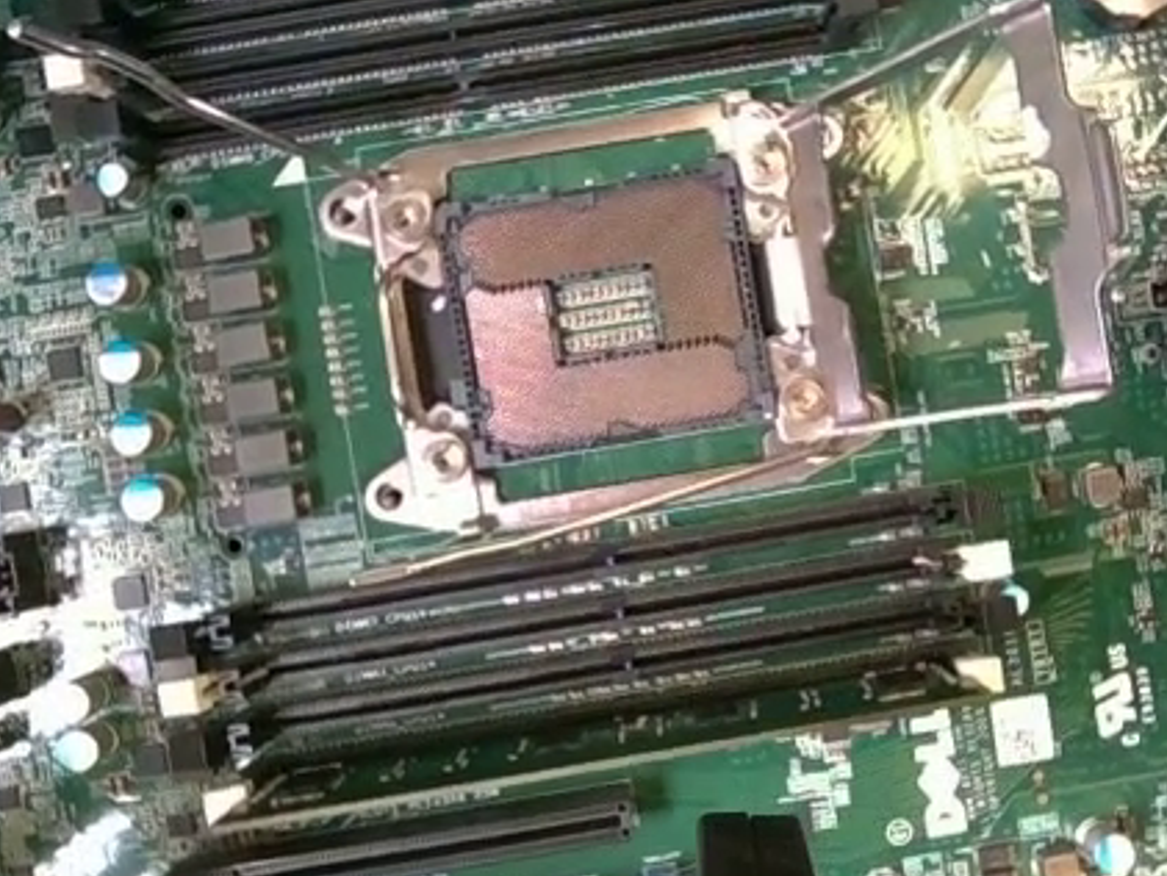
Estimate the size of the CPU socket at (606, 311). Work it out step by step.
Physical size: about 5.8 cm
Endpoints: (459, 336), (752, 287)
Size in pixels = sqrt((752 - 459)^2 + (336 - 287)^2) = 297 px
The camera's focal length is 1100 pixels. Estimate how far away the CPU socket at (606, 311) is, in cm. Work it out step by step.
Distance from the camera = focal length * physical size / size in pixels = 1100 * 5.8 / 297 = 21.5 cm
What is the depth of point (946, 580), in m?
0.211
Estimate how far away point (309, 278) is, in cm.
21.4
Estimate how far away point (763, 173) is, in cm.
21.0
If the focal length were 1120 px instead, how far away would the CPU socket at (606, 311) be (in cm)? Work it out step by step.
Distance from the camera = focal length * physical size / size in pixels = 1120 * 5.8 / 297 = 21.9 cm
